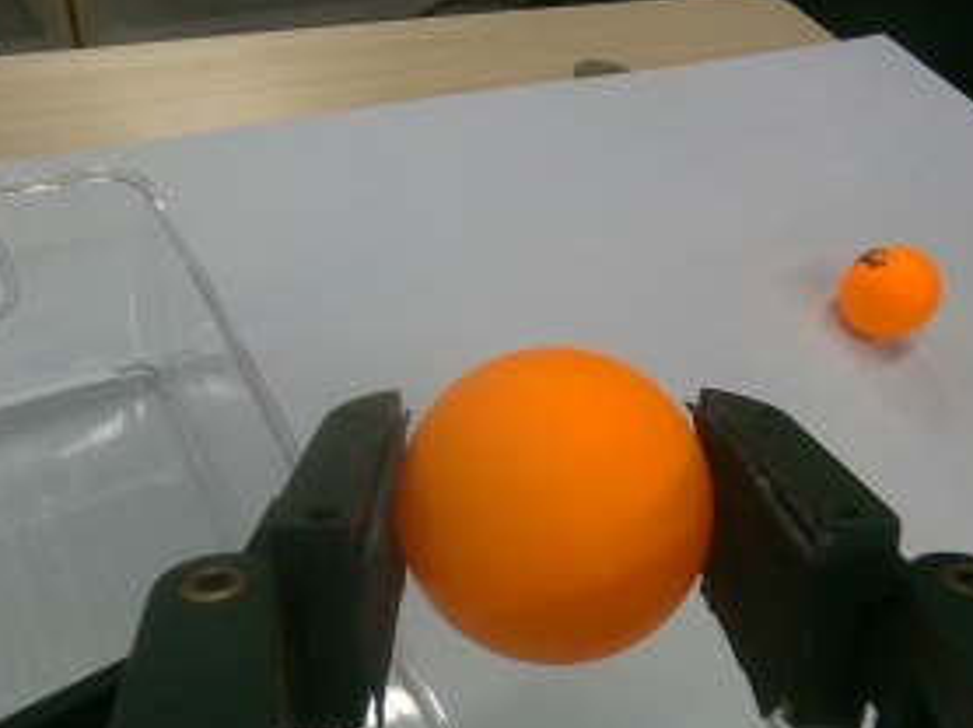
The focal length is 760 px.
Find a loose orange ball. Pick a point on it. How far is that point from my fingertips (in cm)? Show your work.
Where the fingertips would meet: at (541, 456), depth ≈ 11.4 cm
Loose orange ball: at (894, 292), depth ≈ 31.7 cm
Ahead = object depth - fingertip depth = 31.7 - 11.4 = 20.3 cm
Right of the fingertips ≈ 16.6 cm
Down from the fingertips ≈ -5.5 cm
Distance = sqrt(ahead^2 + right^2 + down^2) = sqrt(20.3^2 + 16.6^2 + (-5.5)^2) = 26.8 cm
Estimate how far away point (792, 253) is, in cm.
36.9
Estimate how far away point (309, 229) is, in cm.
30.1
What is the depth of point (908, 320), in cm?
32.1
